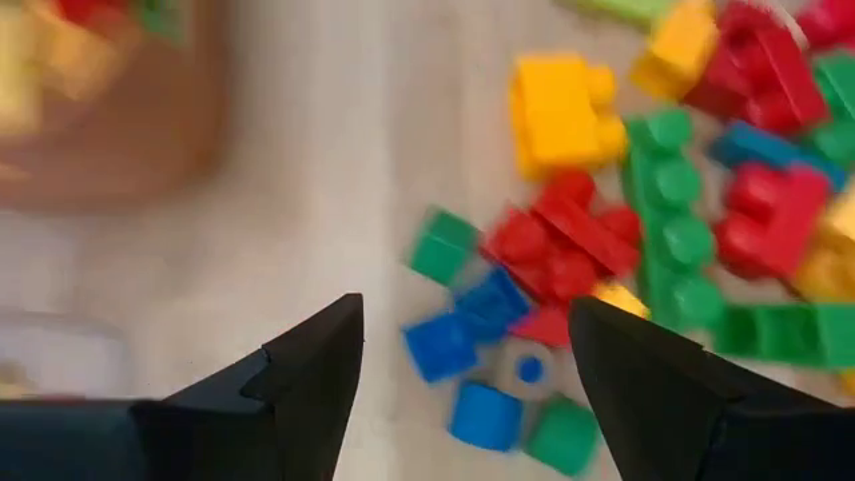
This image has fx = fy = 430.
1. Pretend the robot grabs the red block located at (772,198) and brings it to the large yellow block located at (568,127). Does the gripper carry it left or right in the frame?
[A] right
[B] left
B
2. How do I get the large yellow block located at (568,127) to the location of the small green block located at (563,441)? Answer in camera directions: left/right, up/down, forward/back.
[A] left 0.8 centimetres, down 16.5 centimetres, back 1.8 centimetres
[B] left 0.8 centimetres, up 16.5 centimetres, back 1.8 centimetres
A
3. The small blue block located at (485,426) stays put; if you carried the red block located at (772,198) there, would you move it right or left across the image?
[A] right
[B] left
B
